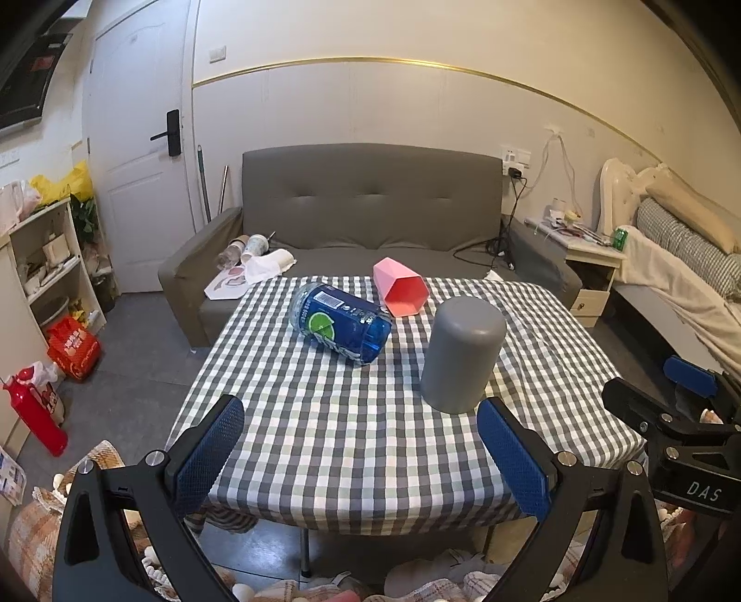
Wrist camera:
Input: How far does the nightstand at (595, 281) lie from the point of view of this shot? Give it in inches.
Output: About 46.0 inches
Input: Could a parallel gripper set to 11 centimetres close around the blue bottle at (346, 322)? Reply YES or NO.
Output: YES
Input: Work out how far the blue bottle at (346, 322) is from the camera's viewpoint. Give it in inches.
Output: About 11.8 inches
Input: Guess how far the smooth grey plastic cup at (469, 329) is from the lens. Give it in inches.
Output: About 8.7 inches
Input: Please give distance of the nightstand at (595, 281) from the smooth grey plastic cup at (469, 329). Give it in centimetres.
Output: About 155.4 centimetres
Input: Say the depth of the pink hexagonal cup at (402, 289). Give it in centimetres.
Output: About 40.8 centimetres
